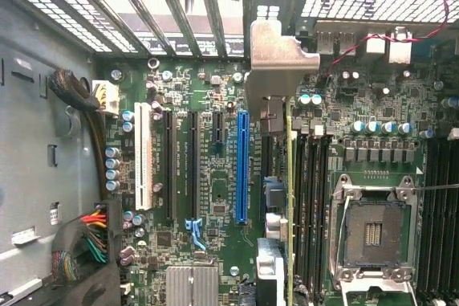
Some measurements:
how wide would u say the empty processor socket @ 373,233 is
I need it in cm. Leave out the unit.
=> 5.1
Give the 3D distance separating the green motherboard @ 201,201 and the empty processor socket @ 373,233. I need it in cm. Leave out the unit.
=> 15.4
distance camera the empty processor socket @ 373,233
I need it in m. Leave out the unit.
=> 0.278
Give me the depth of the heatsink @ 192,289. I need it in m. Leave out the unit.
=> 0.276
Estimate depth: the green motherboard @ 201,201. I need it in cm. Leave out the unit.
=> 27.2
